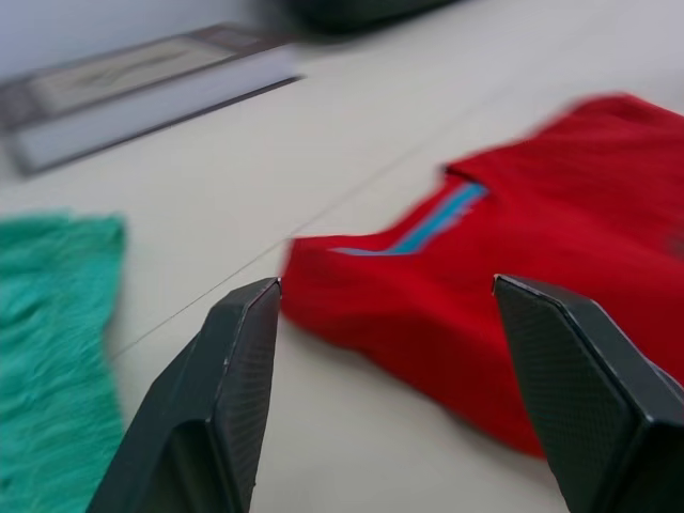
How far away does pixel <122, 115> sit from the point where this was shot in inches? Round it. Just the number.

13

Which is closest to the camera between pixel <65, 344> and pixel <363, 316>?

pixel <363, 316>

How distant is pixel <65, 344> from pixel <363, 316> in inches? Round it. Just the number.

5

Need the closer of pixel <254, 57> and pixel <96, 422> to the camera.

pixel <96, 422>

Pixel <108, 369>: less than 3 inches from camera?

no

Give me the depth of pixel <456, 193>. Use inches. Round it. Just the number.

9

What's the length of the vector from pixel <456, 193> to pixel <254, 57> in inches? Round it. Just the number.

10

